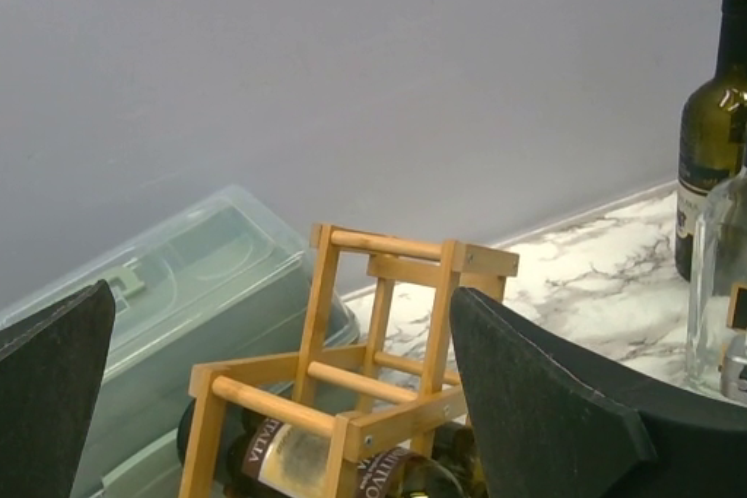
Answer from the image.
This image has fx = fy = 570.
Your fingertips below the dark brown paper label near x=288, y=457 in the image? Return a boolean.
False.
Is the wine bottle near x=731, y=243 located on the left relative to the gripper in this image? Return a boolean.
false
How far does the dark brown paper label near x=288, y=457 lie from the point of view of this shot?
0.345m from the camera.
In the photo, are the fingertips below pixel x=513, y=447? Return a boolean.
False.
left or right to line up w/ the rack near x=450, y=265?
I'm going with right.
